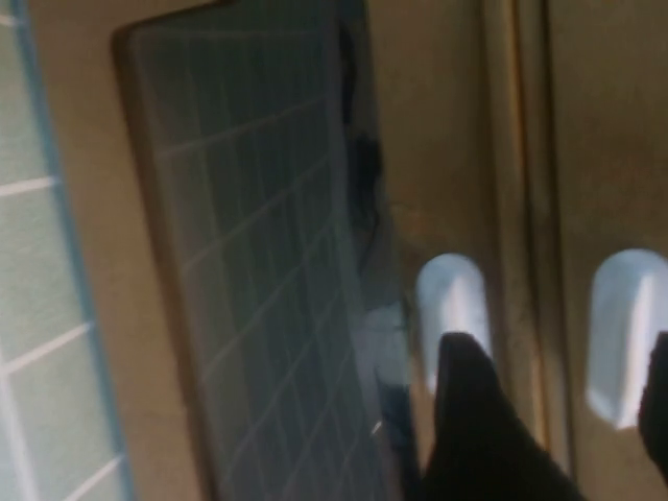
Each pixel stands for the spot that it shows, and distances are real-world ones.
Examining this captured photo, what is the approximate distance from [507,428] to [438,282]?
0.167 feet

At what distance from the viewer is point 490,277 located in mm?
129

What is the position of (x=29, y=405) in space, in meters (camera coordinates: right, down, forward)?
(-0.093, 0.047, 0.201)

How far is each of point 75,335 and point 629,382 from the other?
0.173 meters

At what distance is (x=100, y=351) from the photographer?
22.7 cm

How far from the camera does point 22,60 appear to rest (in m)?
0.205

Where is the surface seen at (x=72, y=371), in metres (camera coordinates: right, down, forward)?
(-0.086, 0.039, 0.215)

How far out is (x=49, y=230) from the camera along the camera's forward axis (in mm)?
211

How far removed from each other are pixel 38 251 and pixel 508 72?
0.159 m

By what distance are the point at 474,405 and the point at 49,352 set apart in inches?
6.49

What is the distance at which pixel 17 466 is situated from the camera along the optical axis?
196 mm

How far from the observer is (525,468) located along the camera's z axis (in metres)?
0.071

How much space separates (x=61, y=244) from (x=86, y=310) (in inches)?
0.98

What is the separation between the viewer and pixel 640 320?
0.114 metres

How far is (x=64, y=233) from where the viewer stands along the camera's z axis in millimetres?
216

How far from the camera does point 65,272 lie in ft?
0.706

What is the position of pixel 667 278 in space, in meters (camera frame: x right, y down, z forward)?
(0.060, 0.004, 0.112)
